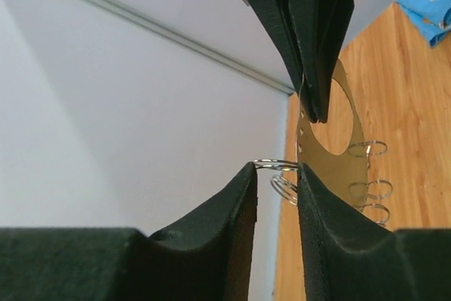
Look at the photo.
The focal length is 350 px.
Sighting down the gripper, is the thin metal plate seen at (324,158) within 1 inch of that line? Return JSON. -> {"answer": false}
